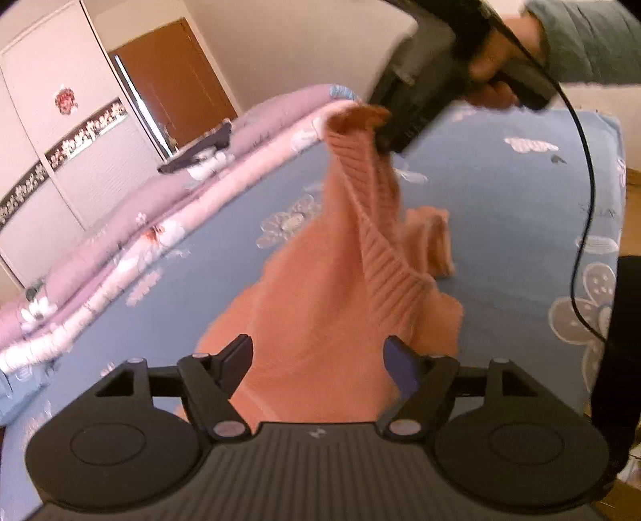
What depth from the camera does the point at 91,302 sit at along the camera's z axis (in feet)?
2.313

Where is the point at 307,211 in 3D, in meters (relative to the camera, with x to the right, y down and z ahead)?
(-0.025, -0.118, 0.609)

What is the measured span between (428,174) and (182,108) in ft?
8.039

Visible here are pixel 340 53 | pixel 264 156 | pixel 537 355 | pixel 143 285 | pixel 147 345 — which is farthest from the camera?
pixel 340 53

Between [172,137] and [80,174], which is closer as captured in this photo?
[80,174]

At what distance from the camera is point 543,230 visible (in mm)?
307

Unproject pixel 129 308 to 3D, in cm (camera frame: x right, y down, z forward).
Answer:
(-47.8, 9.9, 64.8)

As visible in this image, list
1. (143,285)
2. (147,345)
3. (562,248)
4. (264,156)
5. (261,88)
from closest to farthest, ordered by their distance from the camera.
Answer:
(562,248)
(147,345)
(143,285)
(264,156)
(261,88)

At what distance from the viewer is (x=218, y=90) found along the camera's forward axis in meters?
2.273

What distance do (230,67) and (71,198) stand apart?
5.600 feet

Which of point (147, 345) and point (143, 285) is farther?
point (143, 285)

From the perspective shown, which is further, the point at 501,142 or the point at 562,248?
the point at 501,142

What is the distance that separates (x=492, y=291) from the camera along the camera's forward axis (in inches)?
11.19

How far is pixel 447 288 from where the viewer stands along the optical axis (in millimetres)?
315

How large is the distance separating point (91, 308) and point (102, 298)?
0.052 m

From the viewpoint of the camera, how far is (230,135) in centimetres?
87.5

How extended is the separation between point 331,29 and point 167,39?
158.4 cm

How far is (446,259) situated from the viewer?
332mm

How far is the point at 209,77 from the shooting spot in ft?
7.137

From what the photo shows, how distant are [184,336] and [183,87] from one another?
8.271 ft

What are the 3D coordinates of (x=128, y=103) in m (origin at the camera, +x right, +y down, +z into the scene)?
(-1.433, -1.245, 1.676)

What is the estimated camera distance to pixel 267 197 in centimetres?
77.8

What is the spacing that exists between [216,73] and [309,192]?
8.030 feet
